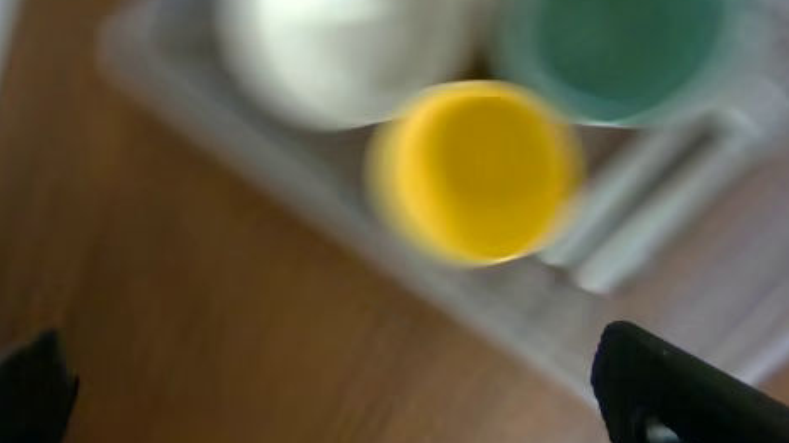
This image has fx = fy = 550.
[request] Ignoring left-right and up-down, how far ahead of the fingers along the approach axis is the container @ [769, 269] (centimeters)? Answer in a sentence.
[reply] Along the gripper's pointing direction, the container @ [769, 269] lies ahead of the fingertips by 15.8 centimeters.
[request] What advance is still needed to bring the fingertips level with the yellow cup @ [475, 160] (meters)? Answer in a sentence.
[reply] The remaining forward travel before the fingers are even with the yellow cup @ [475, 160] is 0.147 meters.
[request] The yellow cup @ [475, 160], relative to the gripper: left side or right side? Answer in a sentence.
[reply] To reach the yellow cup @ [475, 160], the hand has to go right.
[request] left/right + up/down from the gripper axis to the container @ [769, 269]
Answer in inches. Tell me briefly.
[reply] Shift 8.8 inches right and 4.0 inches down.
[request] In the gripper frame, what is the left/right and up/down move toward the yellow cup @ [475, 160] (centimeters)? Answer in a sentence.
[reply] It's 6.0 centimeters right and 3.5 centimeters down in the gripper's frame.
